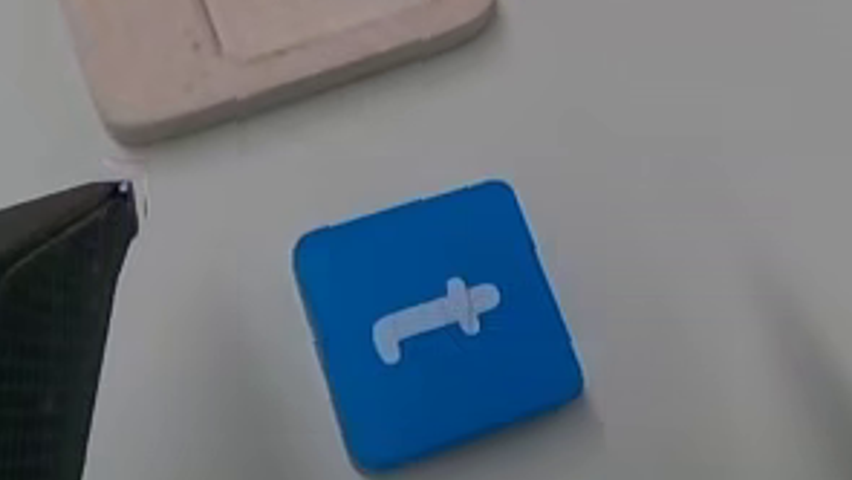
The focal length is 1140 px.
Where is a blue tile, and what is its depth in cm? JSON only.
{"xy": [431, 305], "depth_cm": 15.0}
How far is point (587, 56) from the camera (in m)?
0.178
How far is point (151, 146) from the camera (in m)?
0.163
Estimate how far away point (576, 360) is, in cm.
14.9
